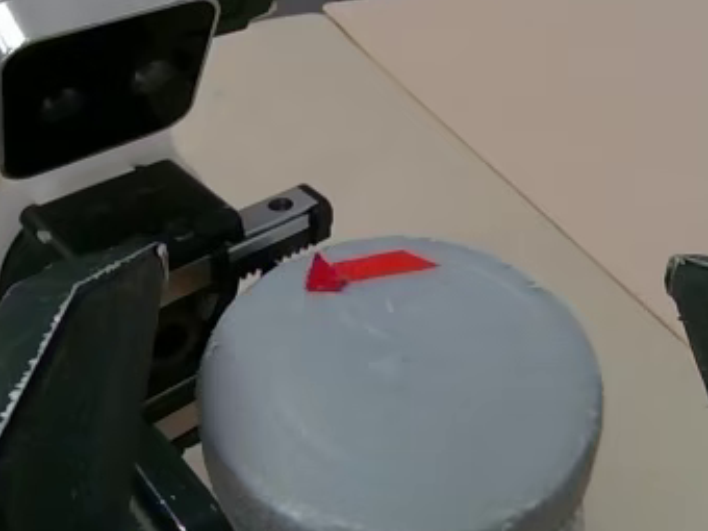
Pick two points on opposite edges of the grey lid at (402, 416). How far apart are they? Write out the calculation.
Actual span ~ 4.5 cm
Endpoints: (203, 416), (600, 416)
Span in pixels = 600 - 203 = 397 px
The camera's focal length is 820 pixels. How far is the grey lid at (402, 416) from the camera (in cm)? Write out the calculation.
Depth = focal length * actual span / span in pixels = 820 * 4.5 / 397 = 9.3 cm
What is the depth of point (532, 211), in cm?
45.6
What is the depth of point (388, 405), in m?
0.089
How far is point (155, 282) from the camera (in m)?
0.094
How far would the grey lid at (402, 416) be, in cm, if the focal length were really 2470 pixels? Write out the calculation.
Depth = focal length * actual span / span in pixels = 2470 * 4.5 / 397 = 28.0 cm
